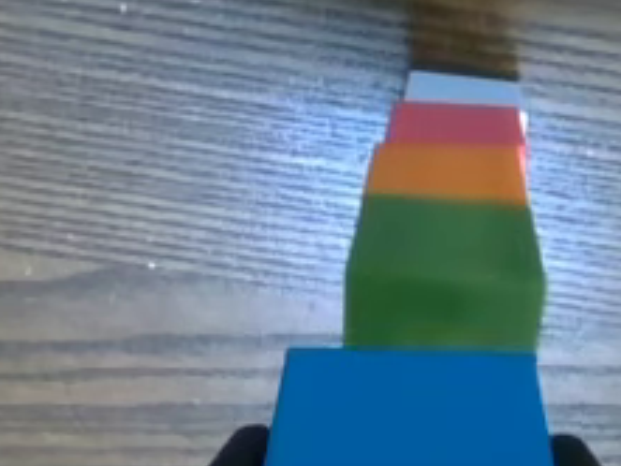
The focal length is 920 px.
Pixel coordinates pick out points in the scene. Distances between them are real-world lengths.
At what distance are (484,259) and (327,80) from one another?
0.303 ft

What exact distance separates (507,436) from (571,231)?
14.4cm

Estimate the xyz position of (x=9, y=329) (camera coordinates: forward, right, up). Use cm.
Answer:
(25.3, -7.9, -2.5)

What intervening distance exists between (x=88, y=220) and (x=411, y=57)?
9.1 cm

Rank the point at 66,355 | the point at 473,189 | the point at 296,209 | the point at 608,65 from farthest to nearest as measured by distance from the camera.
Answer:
1. the point at 66,355
2. the point at 296,209
3. the point at 608,65
4. the point at 473,189

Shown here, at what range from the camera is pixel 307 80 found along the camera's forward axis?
0.704 feet

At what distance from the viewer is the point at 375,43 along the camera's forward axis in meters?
0.21

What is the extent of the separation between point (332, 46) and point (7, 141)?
8.4cm

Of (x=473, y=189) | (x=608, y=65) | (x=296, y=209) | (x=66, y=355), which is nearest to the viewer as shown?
(x=473, y=189)

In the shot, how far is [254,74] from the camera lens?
8.51 inches

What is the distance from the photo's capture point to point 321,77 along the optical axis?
0.21m

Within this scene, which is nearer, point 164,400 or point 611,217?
point 611,217

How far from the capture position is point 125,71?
0.723 ft

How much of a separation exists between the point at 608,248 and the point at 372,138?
64 mm

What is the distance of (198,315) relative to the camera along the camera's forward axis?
24.3 cm

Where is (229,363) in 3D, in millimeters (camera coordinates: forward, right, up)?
(248, -21, -34)

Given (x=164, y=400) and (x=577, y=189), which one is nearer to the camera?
(x=577, y=189)

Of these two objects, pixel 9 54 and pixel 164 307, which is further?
pixel 164 307

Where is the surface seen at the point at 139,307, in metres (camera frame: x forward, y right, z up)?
(0.245, -0.044, -0.019)

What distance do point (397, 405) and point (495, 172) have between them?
0.07m

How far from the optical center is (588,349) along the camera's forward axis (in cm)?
23.2

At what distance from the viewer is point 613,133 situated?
0.21 meters

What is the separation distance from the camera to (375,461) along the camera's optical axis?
8.3 cm
